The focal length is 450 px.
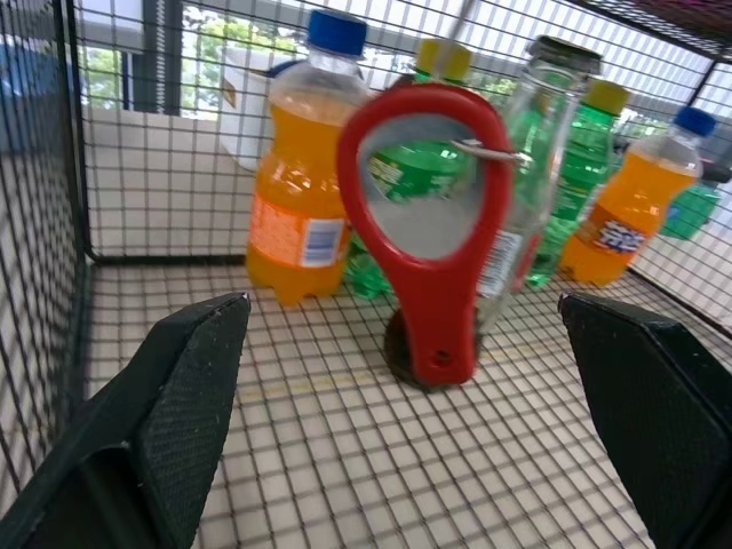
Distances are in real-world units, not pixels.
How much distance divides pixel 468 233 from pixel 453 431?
0.428ft

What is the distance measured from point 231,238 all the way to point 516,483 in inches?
9.23

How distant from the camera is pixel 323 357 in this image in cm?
25.1

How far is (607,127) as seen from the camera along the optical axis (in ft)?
1.03

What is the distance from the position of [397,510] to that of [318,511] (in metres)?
0.03

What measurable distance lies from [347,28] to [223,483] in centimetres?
21.5

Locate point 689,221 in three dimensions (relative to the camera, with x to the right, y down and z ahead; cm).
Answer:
(40.7, -7.0, 56.4)

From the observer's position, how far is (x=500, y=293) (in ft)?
0.71

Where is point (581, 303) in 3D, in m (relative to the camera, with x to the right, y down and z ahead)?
(0.044, 0.006, 0.093)

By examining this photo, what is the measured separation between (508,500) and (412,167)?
17.4 centimetres

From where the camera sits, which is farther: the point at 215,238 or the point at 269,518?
the point at 215,238

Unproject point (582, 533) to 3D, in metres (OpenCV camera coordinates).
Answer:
(0.097, 0.117, 0.202)

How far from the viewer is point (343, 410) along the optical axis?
0.23 metres

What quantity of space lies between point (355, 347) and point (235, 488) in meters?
0.11

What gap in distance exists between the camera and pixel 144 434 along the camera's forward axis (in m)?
0.06

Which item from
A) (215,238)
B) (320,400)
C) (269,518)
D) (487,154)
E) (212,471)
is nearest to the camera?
(212,471)

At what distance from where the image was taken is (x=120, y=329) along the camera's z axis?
0.23m

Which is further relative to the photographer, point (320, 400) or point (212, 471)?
point (320, 400)

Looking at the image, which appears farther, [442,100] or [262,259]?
[262,259]

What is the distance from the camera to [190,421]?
0.227 ft

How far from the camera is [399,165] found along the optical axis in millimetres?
249

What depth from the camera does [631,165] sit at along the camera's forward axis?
368 millimetres

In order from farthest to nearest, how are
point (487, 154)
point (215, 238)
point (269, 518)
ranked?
point (215, 238), point (269, 518), point (487, 154)
